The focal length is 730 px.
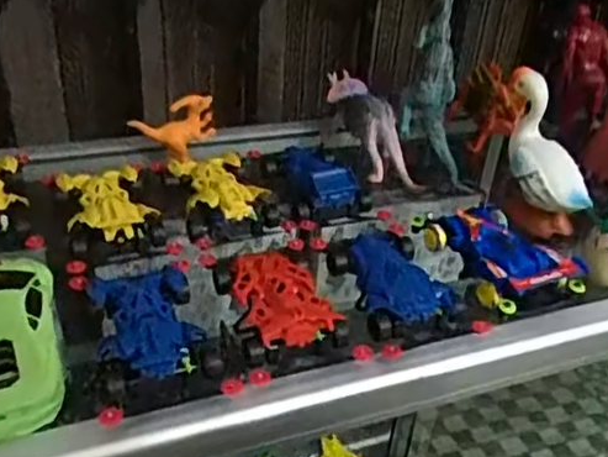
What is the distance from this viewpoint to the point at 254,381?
479mm

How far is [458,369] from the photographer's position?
523 mm

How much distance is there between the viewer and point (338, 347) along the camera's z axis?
527 mm

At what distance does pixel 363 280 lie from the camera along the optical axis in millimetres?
551

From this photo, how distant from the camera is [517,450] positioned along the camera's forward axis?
69.74 inches

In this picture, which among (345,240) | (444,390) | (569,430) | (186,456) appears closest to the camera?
(186,456)

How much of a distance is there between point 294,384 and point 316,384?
0.02 meters

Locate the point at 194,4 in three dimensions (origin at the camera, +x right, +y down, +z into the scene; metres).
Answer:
(-0.141, -0.288, 0.949)

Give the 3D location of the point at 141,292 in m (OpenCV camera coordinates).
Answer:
(-0.117, 0.046, 0.532)

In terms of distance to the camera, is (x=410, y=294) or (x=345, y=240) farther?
(x=345, y=240)

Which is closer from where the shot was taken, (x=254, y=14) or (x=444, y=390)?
(x=444, y=390)

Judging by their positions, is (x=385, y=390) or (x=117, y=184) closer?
(x=385, y=390)

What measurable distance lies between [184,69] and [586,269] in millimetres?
671

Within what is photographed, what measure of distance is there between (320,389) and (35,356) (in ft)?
0.60

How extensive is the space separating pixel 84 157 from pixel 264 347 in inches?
14.26

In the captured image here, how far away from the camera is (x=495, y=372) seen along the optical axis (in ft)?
1.77

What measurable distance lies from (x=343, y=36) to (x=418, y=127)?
1.062 ft

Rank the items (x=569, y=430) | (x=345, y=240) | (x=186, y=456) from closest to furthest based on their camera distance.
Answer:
(x=186, y=456)
(x=345, y=240)
(x=569, y=430)

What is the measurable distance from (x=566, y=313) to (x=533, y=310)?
3.0 centimetres

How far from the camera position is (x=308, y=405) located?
0.49 m

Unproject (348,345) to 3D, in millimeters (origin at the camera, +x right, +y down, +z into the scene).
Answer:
(33, 85, 528)

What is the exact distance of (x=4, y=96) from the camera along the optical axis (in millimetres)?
922

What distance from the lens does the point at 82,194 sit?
2.080 feet
